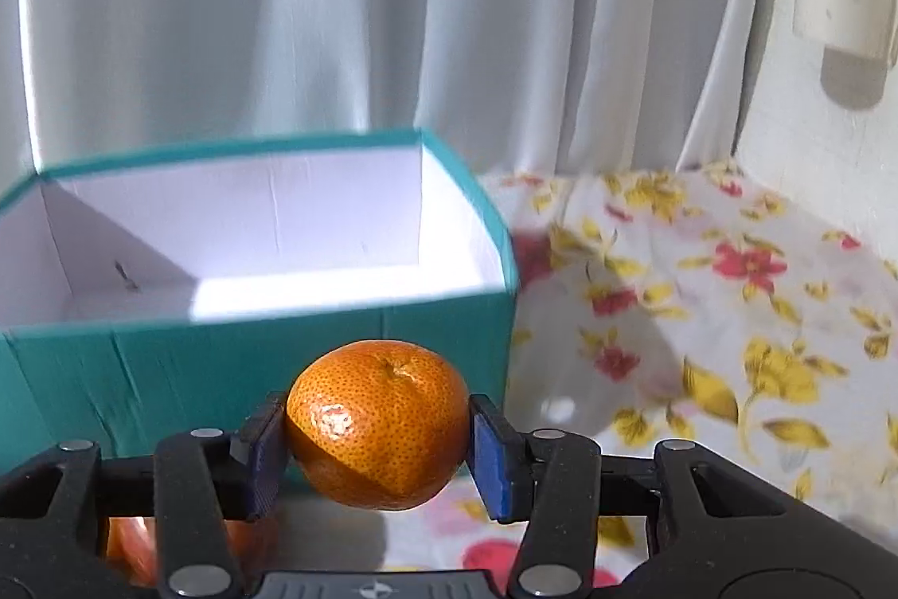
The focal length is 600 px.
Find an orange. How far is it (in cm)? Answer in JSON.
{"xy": [377, 412], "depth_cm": 11.8}
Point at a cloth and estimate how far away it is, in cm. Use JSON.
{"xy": [687, 304], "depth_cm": 38.7}
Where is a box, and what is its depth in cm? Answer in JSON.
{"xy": [130, 300], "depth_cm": 41.8}
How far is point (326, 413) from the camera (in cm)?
12.1
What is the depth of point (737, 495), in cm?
7.0
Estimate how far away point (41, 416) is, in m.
0.226
